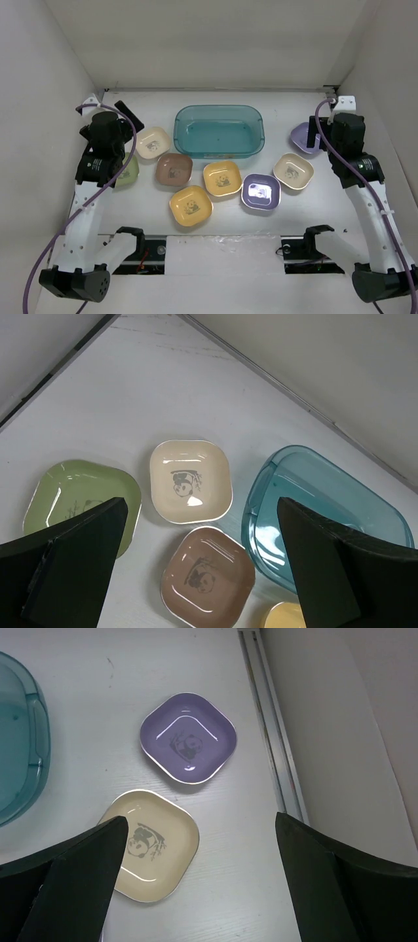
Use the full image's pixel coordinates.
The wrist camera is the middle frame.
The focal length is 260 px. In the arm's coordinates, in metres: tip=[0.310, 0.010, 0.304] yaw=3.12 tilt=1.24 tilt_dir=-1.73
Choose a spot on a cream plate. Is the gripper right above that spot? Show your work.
Cream plate: pixel (189, 481)
Spot straight below the gripper: (142, 539)
Gap right in the picture ~ 0.077 m
Gap up in the picture ~ 0.106 m
Picture right, in the arm's axes = (cos(yaw), sin(yaw)) = (cos(3.12), sin(3.12)) = (-1.000, 0.022)
Picture up, in the arm's axes = (-sin(yaw), cos(yaw)) = (-0.022, -1.000)
Move = gap right * picture right + gap up * picture up = 0.077 * (-1.000, 0.022) + 0.106 * (-0.022, -1.000) = (-0.079, -0.104) m
Goal = tip + move = (0.310, 0.010) + (-0.079, -0.104) = (0.231, -0.094) m
Length of the move = sqrt((-0.079)**2 + (-0.104)**2) = 0.131 m
Lined up (within 0.02 m)? 0.131 >= 0.02, so no
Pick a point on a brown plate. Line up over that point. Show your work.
Brown plate: pixel (208, 576)
Spot straight below the gripper: (142, 539)
Gap right in the picture ~ 0.112 m
Gap up in the picture ~ -0.058 m
Picture right, in the arm's axes = (cos(yaw), sin(yaw)) = (cos(3.12), sin(3.12)) = (-1.000, 0.022)
Picture up, in the arm's axes = (-sin(yaw), cos(yaw)) = (-0.022, -1.000)
Move = gap right * picture right + gap up * picture up = 0.112 * (-1.000, 0.022) + (-0.058) * (-0.022, -1.000) = (-0.111, 0.060) m
Goal = tip + move = (0.310, 0.010) + (-0.111, 0.060) = (0.199, 0.070) m
Length of the move = sqrt((-0.111)**2 + 0.060**2) = 0.126 m
Lined up to begin with (within 0.02 m)? 0.126 >= 0.02, so no
